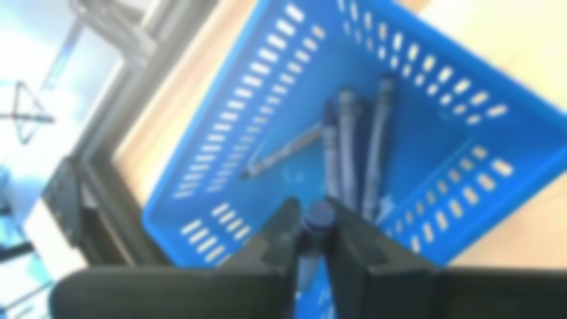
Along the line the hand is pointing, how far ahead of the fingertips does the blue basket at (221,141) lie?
4.9 cm

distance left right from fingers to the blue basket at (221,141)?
left: 4.4 cm

